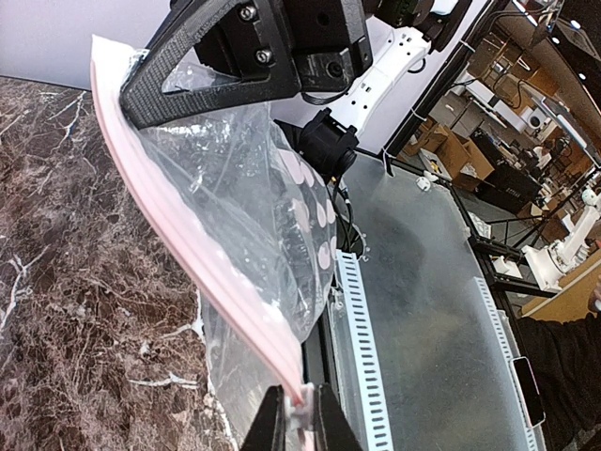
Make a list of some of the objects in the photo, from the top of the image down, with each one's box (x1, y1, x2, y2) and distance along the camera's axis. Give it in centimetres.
- cardboard box: [404, 124, 450, 156]; 304.7 cm
- cardboard box: [437, 128, 494, 192]; 296.6 cm
- cardboard box: [516, 202, 544, 222]; 334.0 cm
- black smartphone: [511, 357, 546, 428]; 46.2 cm

